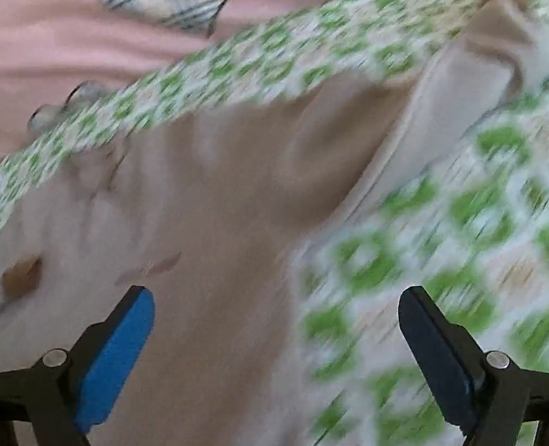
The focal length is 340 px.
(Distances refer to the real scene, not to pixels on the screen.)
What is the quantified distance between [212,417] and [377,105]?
24.4cm

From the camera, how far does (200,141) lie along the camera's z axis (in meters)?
0.320

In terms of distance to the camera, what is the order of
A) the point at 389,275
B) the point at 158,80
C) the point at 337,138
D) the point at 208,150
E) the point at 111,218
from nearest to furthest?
1. the point at 389,275
2. the point at 337,138
3. the point at 208,150
4. the point at 111,218
5. the point at 158,80

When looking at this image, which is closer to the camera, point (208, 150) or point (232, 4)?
point (208, 150)

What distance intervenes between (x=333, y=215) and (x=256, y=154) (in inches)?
4.21

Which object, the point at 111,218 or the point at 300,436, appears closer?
the point at 300,436

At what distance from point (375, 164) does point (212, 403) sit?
0.572 feet

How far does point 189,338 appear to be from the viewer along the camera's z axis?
0.222 m

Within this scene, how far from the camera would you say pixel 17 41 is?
0.371m

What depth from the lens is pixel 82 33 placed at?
15.76 inches

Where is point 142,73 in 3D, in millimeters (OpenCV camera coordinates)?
(-213, -236, 470)

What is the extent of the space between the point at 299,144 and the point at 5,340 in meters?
0.415

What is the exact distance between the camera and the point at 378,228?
0.207 meters

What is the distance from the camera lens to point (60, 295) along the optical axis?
0.310 m

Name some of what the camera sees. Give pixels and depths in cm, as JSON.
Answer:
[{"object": "outstretched sleeve", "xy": [471, 66], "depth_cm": 20.2}]

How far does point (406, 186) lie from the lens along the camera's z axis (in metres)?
0.213

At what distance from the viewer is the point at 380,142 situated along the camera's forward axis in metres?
0.217

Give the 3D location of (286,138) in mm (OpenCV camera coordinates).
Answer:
(9, -68, 264)
